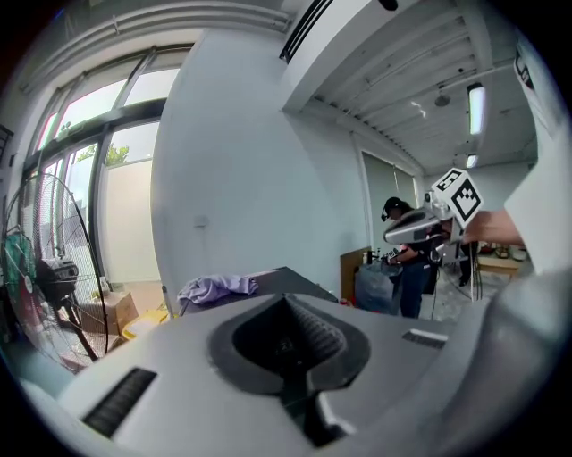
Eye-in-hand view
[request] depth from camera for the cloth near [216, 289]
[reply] ~55.6 centimeters.
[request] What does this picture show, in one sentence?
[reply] It's a fisheye view of a white-walled room with tall windows on the left, part of a gripper in the foreground and a person in a dark cap standing on the right.
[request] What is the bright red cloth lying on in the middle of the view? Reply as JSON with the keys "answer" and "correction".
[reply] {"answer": "a dark surface", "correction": "The cloth is purple, not bright red."}
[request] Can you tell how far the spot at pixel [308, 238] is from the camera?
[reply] ~129.4 centimeters.
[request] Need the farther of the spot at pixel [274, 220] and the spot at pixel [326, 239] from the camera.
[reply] The spot at pixel [326, 239].
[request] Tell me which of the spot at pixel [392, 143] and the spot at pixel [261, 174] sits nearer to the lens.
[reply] The spot at pixel [261, 174].
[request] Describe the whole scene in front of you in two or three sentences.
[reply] I see a room with pale walls, large windows on the left and a white ceiling with strip lights on the right. A fan stands near the windows beside a cardboard box, and a purple cloth lies on a dark surface in the middle. On the right, a person in a cap is standing, and nearer to me a hand is by a device with a black-and-white marker cube.
